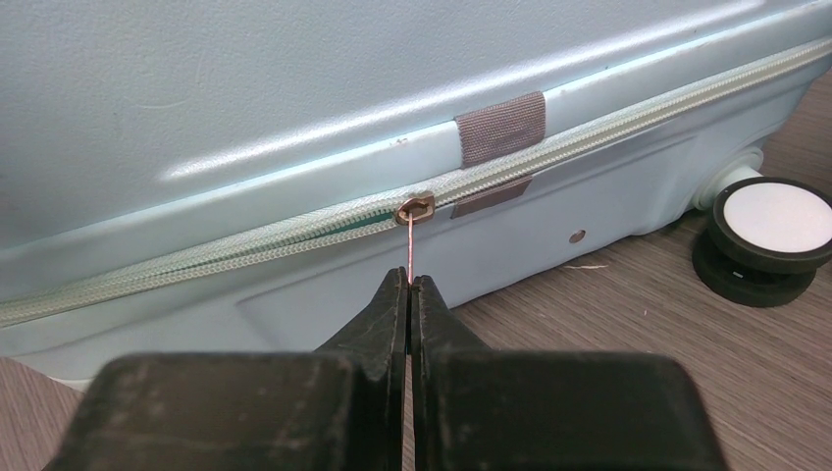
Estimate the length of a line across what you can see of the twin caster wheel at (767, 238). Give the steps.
Physical size ≈ 7.0 cm
Endpoints: (741, 304), (792, 180)
Apparent size = √((792 - 741)² + (304 - 180)²) = 134 px
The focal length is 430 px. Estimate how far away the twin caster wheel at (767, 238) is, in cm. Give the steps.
Depth = focal length · physical size / apparent size = 430 · 7.0 / 134 = 22.5 cm
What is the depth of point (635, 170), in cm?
19.9
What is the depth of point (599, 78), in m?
0.144
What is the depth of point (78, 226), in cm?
11.3
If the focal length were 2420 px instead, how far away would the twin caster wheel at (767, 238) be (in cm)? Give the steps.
Depth = focal length · physical size / apparent size = 2420 · 7.0 / 134 = 126.4 cm
